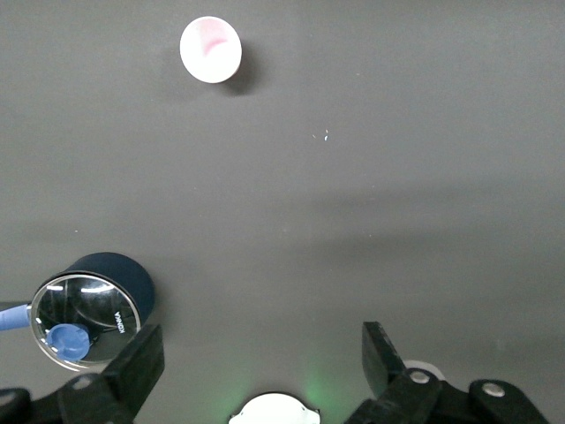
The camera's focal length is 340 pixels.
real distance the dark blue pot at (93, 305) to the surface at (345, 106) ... 49.9 centimeters.
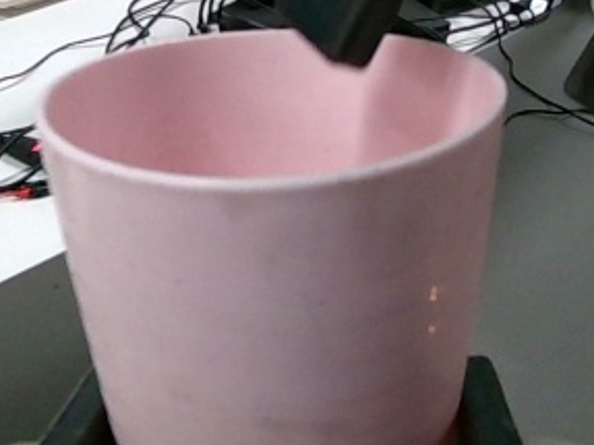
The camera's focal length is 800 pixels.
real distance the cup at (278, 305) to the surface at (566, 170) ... 93.2 centimeters.
